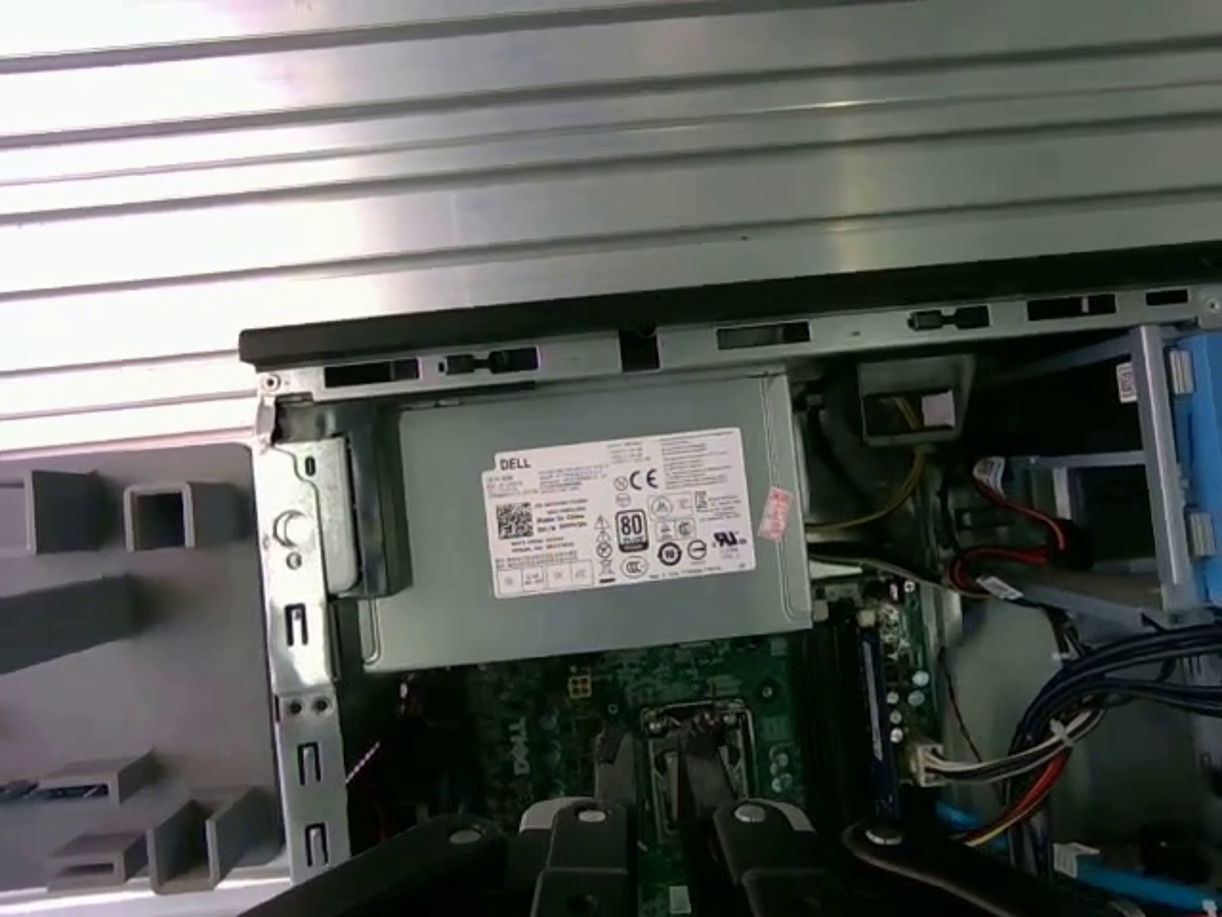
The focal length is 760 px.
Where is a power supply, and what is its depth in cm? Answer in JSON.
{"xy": [590, 526], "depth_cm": 22.4}
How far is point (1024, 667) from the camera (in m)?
0.385
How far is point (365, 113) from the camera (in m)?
0.381
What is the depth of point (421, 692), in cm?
30.8
